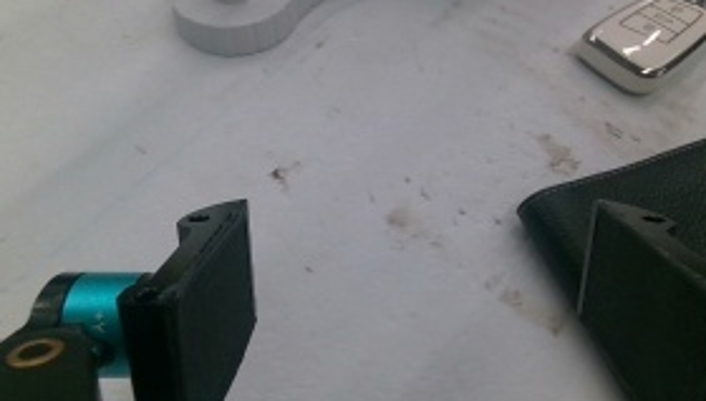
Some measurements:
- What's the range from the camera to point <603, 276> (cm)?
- It's roughly 10.1 centimetres from the lens.
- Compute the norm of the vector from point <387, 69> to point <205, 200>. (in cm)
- 10.1 centimetres or so.
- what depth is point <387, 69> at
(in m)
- It's about 0.252 metres away.
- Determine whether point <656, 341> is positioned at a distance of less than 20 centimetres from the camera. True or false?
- true
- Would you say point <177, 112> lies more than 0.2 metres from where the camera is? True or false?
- true
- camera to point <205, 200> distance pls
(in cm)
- Maybe 21.3 centimetres.
